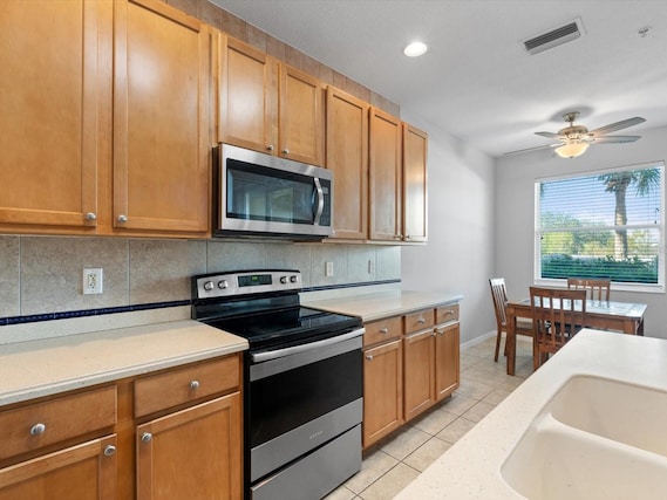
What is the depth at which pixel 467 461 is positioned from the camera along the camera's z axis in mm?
644

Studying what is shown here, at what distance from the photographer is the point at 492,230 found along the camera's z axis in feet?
17.3

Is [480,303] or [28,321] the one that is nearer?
[28,321]

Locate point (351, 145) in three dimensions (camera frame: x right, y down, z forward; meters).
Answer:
(0.12, -0.72, 2.40)

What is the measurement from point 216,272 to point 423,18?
77.3 inches

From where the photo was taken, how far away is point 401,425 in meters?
2.37

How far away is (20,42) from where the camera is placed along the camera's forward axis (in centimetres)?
113

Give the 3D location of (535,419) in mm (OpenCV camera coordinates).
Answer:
(455, 386, 806)

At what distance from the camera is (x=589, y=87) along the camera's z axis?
3.04m

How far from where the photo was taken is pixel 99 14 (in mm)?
1296

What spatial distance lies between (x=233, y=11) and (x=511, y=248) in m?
4.70

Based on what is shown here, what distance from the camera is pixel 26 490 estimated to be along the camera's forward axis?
0.95 meters

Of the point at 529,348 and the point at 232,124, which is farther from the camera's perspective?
the point at 529,348

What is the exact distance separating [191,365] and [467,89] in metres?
3.10

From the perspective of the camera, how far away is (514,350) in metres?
3.59

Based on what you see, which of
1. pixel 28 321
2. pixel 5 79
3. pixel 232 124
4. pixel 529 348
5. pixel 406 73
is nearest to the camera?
pixel 5 79

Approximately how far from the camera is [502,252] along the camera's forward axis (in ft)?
17.3

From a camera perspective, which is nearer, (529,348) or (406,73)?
(406,73)

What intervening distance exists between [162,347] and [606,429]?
58.9 inches

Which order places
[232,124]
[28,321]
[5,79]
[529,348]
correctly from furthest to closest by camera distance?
1. [529,348]
2. [232,124]
3. [28,321]
4. [5,79]

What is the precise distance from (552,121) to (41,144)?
14.5 feet

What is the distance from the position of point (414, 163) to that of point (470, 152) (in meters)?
2.16

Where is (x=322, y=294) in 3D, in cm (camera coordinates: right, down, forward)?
(-8, 33, 259)
